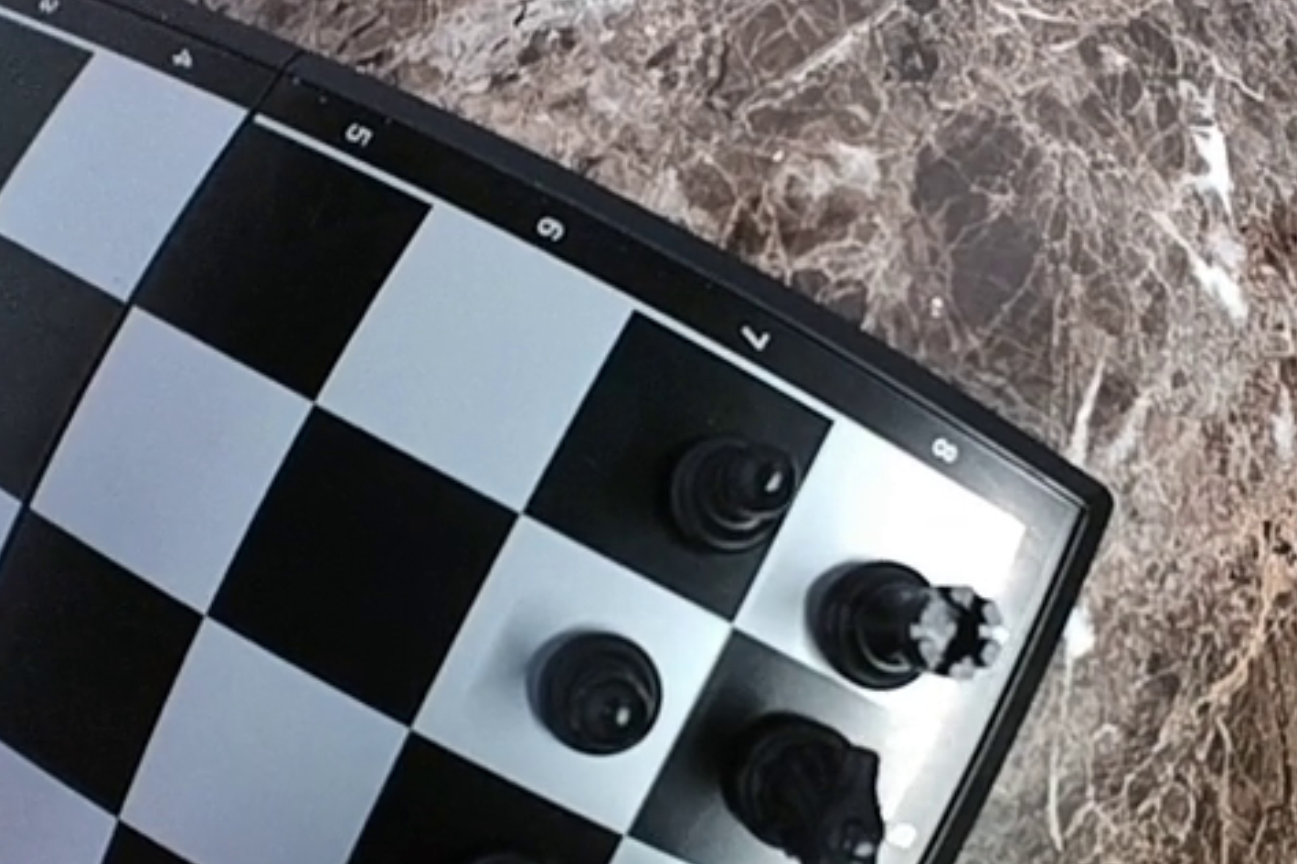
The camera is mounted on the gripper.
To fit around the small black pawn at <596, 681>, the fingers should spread 0.6 inches.
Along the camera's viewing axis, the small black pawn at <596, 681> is 4.6 inches out.
